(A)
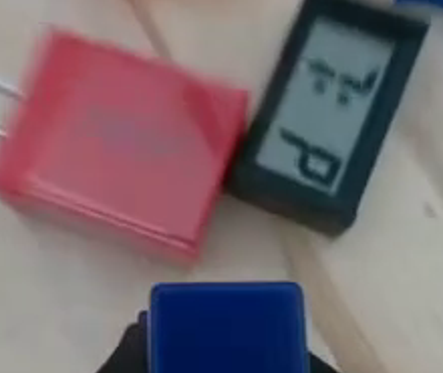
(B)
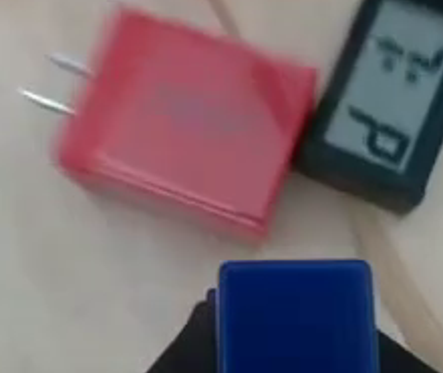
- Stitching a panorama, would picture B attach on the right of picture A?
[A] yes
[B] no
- B
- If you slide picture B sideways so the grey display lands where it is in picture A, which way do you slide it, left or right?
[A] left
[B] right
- A
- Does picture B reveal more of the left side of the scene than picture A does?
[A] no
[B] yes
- B
